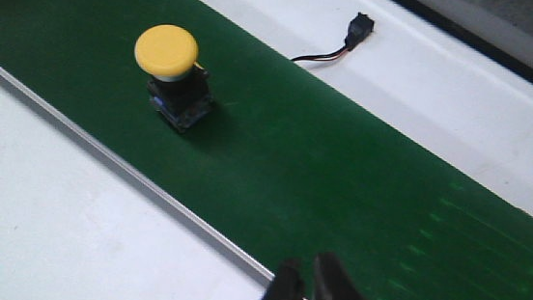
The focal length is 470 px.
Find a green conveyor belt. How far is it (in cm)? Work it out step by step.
Pixel: (291, 168)
Opposite edges: (254, 255), (353, 103)
Apparent size = sqrt((353 - 254)**2 + (255 - 103)**2) = 181 px
Real size ~ 14.0 cm
Depth = focal length * real size / apparent size = 470 * 14.0 / 181 = 36.4 cm
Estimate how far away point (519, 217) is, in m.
0.34
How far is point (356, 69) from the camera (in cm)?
47.2
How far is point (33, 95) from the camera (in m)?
0.37
